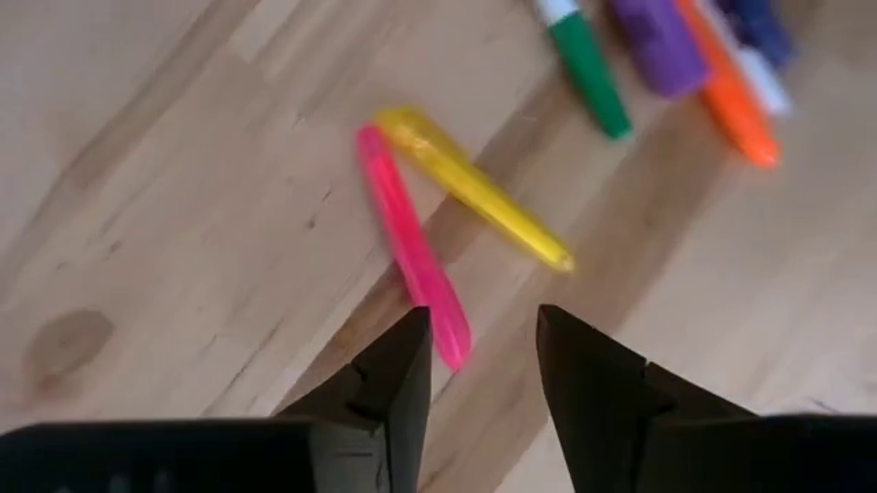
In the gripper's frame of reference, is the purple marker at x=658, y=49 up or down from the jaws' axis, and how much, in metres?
up by 0.066
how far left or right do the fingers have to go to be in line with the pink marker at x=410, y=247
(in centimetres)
left by 2.2
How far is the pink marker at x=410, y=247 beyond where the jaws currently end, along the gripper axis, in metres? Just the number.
0.048
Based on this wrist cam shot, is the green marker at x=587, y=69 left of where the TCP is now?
No
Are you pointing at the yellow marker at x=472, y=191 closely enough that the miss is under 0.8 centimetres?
No
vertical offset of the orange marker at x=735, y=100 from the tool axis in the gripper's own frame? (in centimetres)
up by 4.9
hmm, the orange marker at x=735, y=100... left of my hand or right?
right
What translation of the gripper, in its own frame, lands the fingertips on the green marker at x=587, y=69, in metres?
right by 0.040, then up by 0.059, then forward by 0.074
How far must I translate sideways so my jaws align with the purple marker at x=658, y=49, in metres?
right by 0.065
